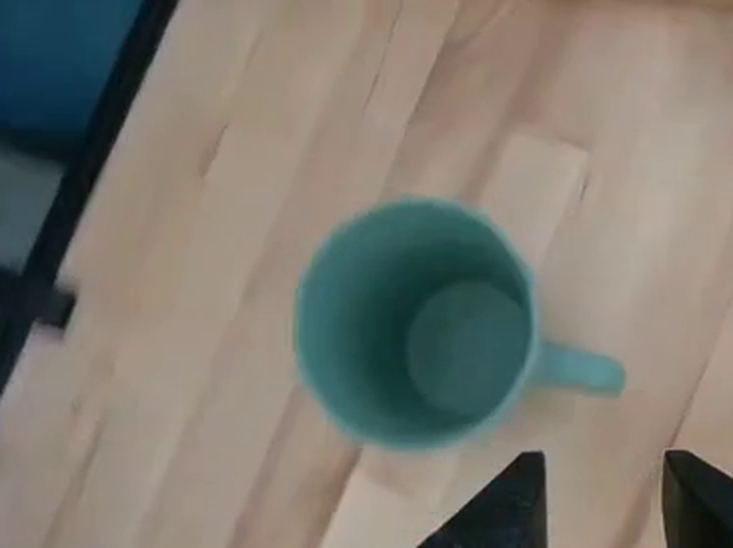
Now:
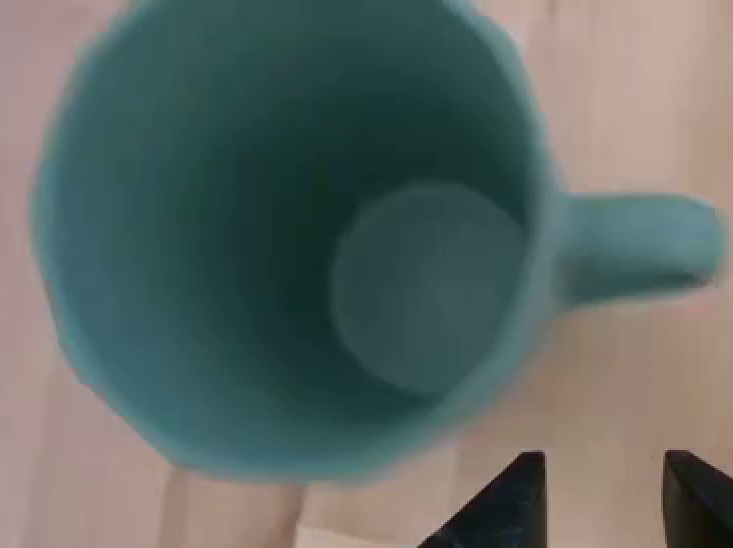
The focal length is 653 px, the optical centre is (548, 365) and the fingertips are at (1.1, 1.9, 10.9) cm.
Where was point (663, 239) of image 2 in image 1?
[586, 374]
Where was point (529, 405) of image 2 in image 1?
[511, 433]
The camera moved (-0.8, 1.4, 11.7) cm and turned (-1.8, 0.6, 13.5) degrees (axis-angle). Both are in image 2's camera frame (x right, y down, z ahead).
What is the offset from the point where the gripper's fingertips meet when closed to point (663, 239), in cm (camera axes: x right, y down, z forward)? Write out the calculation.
Match in image 1: (586, 374)
Lens distortion: small
Without the rotation = (586, 374) rotated by (1.8, -0.6, -13.5) degrees = (578, 345)
Parallax in y = 345 - 239 = 106 px
Pixels from centre = 345 - 365 = -20 px
Depth = (focal length · move down - pixels from centre · move ahead) / parallax = (653 · 1.4 - (-20) · 11.7) / 106 = (914.2 - (-234)) / 106 = 1148.2 / 106 = 10.8 cm
Right of the camera = (x - centre x) · depth / focal length = (663 - 548) · 10.8 / 653 = 1.9 cm
Down from the camera = (y - centre y) · depth / focal length = (239 - 365) · 10.8 / 653 = -2.1 cm
From the fingertips = (right, down, depth) - fingertips = (1.9, -2.1, 10.8) - (1.1, 1.9, 10.9) = (0.8, -4.0, -0.1) cm
Between the fingers? no
